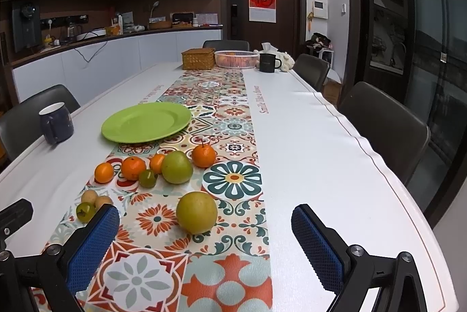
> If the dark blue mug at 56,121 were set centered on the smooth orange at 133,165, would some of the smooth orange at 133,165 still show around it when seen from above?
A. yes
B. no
B
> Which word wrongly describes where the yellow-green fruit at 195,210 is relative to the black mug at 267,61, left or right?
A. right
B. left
A
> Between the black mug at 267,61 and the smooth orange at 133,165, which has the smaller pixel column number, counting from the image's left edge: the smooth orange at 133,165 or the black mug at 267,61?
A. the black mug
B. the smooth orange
B
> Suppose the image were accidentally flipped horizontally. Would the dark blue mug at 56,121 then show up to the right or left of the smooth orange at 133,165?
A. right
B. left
A
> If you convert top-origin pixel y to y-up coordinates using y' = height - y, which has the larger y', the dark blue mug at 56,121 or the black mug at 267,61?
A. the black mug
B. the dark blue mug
A
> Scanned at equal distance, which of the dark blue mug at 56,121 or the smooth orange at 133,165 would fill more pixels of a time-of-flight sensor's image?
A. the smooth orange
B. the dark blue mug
B
